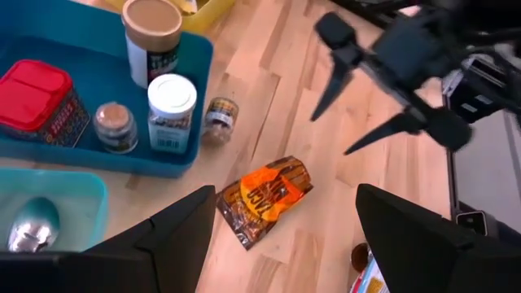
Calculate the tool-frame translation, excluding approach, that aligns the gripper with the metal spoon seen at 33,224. You'd move 24 centimeters left and 10 centimeters down.
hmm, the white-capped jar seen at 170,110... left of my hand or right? Left!
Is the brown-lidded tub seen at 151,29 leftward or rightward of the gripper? Left, judging by the image.
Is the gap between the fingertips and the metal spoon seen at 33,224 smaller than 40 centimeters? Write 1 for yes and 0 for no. 1
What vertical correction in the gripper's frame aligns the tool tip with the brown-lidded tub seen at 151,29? You'd move 8 centimeters up.
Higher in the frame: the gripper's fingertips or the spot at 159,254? In the frame, the gripper's fingertips appear higher than the spot at 159,254.
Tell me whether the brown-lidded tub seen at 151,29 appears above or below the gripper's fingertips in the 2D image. In the 2D image, the brown-lidded tub seen at 151,29 is above the gripper's fingertips.
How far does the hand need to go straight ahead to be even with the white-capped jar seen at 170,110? Around 15 centimeters to go.
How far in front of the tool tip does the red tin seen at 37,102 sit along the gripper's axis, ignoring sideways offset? The red tin seen at 37,102: 13 centimeters.
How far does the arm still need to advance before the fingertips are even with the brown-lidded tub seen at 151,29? Close to 20 centimeters.
